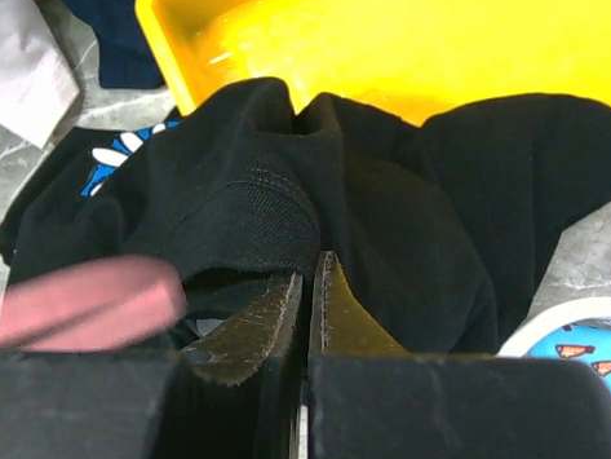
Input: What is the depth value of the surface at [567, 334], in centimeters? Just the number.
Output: 32.8
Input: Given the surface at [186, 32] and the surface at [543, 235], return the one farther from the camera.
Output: surface at [186, 32]
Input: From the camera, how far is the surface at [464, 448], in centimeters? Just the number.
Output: 3.0
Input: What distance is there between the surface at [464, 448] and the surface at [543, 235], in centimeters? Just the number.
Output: 32.5
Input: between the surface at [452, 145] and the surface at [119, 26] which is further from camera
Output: surface at [119, 26]
